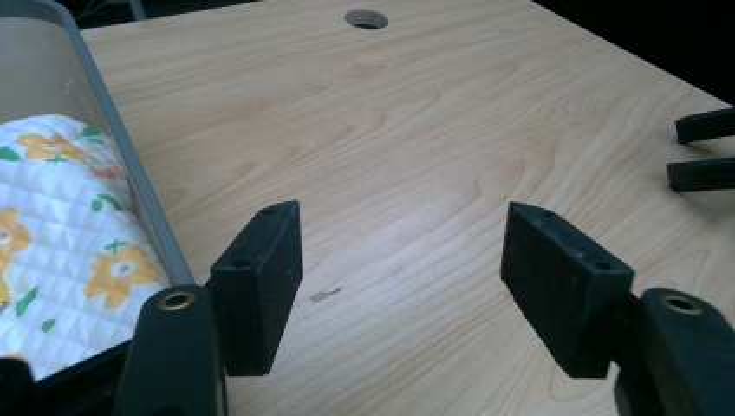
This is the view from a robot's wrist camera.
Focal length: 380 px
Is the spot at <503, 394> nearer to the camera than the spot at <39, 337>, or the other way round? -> The spot at <39, 337>
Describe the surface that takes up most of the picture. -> It is a light tabletop with a wood-grain pattern.
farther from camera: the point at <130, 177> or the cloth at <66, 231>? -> The cloth
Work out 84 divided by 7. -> It's 12.
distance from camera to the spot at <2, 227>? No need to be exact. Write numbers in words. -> One hundred seventy-two millimetres
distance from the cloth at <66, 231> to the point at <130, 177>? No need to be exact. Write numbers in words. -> Sixty-four millimetres
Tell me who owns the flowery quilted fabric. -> I can't tell from the photo who owns it.
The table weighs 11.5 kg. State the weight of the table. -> The table weighs 11.5 kg.
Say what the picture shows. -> Black gripper fingers reach over a light wood-grain table, with a grey-rimmed bin holding flower-patterned quilted cloth on the left and two more black prongs at the right edge.
